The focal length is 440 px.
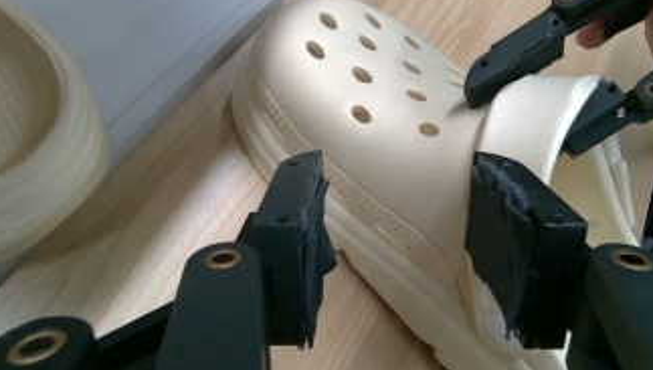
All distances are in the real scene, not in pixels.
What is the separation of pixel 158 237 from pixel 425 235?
11.6 cm

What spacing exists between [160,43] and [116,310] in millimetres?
126

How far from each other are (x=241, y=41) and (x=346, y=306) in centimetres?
15.2

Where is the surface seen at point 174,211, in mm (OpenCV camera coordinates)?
(-68, 12, 203)

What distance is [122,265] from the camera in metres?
0.189

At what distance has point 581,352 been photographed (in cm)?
6.9

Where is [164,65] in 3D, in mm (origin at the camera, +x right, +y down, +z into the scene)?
(-78, -58, 217)

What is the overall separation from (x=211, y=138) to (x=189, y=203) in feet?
0.115

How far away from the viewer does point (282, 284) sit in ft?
0.254

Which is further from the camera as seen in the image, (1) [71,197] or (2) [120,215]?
(2) [120,215]

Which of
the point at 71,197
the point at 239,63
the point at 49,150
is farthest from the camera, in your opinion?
the point at 239,63

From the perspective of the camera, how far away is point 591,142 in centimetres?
14.1

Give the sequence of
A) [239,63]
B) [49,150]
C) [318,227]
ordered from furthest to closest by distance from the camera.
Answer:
1. [239,63]
2. [49,150]
3. [318,227]

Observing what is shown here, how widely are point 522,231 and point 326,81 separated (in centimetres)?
11.9

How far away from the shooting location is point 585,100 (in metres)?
0.125

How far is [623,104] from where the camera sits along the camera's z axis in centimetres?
13.4

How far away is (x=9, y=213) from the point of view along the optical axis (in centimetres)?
13.7

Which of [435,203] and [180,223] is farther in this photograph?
[180,223]

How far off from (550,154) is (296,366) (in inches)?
5.50

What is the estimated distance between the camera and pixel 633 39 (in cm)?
37.2

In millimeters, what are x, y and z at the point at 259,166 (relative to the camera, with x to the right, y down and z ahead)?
(-32, -9, 217)

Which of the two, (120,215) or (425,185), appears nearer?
(425,185)

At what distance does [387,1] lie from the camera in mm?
293
